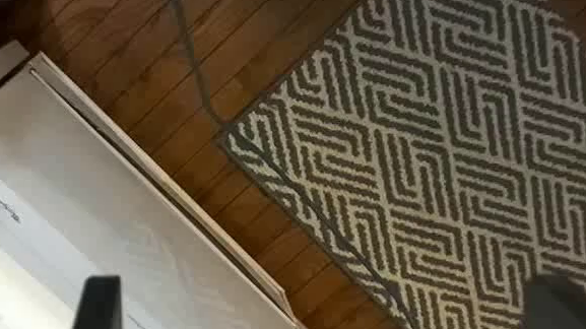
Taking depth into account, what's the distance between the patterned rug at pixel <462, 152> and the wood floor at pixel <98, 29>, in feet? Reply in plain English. Straight-line distance, the patterned rug at pixel <462, 152> to the wood floor at pixel <98, 29>: 2.3ft.
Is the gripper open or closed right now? The gripper looks open, with its two dark fingertips far apart.
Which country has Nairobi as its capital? Kenya
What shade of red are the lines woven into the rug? They're dark grey, not red.
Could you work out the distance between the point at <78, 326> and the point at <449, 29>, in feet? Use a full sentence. The point at <78, 326> and the point at <449, 29> are 4.4ft apart.
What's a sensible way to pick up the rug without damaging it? Move the cord off it, then lift by an edge.
